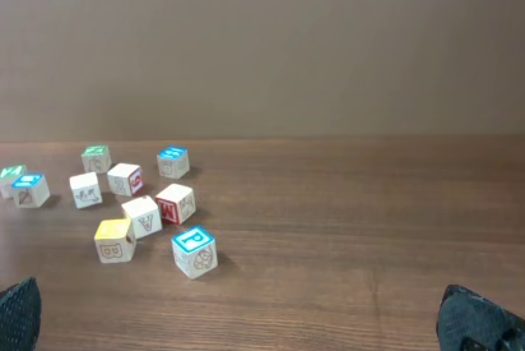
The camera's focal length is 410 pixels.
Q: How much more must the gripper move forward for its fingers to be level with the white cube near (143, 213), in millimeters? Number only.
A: 286
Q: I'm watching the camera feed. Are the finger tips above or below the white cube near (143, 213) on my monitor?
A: below
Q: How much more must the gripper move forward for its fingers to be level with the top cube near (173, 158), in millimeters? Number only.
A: 406
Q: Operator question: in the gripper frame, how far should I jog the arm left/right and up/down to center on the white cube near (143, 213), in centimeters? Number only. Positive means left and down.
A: [10.0, 16.0]
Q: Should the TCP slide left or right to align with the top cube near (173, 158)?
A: left
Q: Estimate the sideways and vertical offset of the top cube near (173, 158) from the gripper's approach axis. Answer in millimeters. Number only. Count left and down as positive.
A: [87, 155]
